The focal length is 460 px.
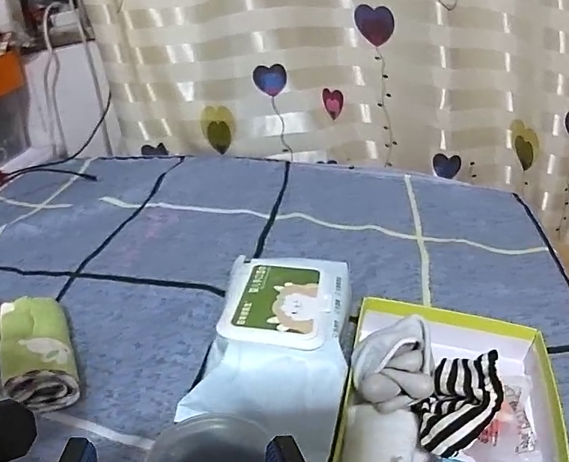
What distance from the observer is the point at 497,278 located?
0.437 meters

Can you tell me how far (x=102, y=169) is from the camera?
66.2cm

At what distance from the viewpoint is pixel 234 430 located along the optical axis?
21.5 cm

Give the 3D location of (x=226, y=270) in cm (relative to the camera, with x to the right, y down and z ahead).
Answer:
(-5.4, 3.7, 43.0)

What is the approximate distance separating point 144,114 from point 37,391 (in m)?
0.506

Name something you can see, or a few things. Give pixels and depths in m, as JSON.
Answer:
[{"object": "cream striped curtain", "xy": [404, 10], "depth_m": 0.596}, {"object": "rolled green towel", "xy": [39, 362], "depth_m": 0.275}]

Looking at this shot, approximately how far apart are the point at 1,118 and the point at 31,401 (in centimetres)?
69.5

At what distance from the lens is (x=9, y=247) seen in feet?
1.552

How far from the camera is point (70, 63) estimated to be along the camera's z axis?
2.480 feet

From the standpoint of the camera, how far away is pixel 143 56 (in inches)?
25.83

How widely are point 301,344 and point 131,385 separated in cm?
14.0

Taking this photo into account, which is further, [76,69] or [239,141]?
[76,69]

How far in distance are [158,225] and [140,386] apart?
240 millimetres

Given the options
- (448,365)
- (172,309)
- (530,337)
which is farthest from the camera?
(172,309)

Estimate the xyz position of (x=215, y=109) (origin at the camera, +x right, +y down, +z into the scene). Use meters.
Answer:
(-0.095, -0.185, 0.675)

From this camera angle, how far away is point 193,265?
43.8 centimetres

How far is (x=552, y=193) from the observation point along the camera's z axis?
0.655 meters

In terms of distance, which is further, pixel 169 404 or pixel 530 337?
pixel 530 337
